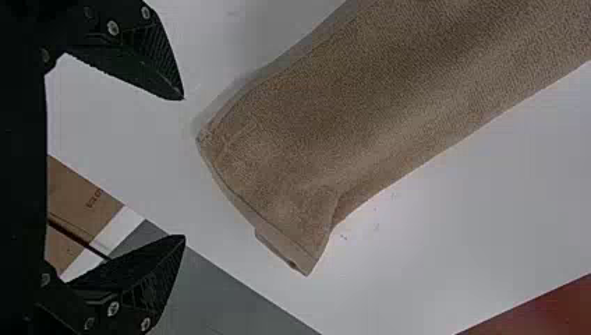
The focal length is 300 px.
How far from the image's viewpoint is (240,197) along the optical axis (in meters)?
0.250

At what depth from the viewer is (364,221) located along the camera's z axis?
0.327 metres

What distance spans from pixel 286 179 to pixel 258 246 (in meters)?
0.117

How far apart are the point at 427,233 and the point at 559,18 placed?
0.738 ft

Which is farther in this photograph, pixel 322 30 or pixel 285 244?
pixel 285 244

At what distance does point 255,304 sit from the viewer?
1.641m

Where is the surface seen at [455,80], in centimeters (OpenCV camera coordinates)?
(11.3, -6.3, 22.0)

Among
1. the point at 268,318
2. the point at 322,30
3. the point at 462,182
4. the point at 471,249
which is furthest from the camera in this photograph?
the point at 268,318

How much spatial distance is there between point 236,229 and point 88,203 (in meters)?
1.065

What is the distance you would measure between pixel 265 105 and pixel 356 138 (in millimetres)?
76

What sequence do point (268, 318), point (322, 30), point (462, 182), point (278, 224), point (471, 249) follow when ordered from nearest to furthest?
point (322, 30) < point (278, 224) < point (462, 182) < point (471, 249) < point (268, 318)

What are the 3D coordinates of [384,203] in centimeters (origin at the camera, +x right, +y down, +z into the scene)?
(8.8, 3.8, 31.6)

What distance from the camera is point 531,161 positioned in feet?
0.974

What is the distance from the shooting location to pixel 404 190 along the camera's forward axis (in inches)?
12.15

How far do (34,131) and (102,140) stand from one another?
0.640 feet

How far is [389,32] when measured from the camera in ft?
0.741

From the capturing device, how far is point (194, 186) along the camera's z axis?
0.295 m

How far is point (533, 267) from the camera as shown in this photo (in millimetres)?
375

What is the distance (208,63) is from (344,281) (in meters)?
0.292

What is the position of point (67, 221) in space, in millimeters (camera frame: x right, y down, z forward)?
(-884, 209, 1140)

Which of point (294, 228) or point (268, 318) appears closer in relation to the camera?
point (294, 228)

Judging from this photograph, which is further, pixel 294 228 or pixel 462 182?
pixel 462 182

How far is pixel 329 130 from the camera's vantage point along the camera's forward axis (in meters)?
0.243
